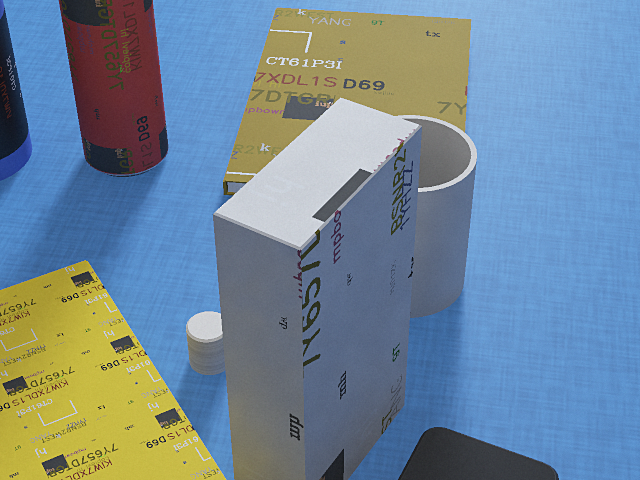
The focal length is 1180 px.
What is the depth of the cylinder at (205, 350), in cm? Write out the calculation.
Physical size ≈ 3.2 cm
Opposite edges: (202, 312), (207, 374)
Size in the image = √((207 - 202)² + (374 - 312)²) = 62 px
Depth = focal length × physical size / size in the image = 1180 × 3.2 / 62 = 60.9 cm
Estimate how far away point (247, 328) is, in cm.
46.8
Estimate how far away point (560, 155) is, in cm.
75.2
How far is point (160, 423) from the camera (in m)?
0.566
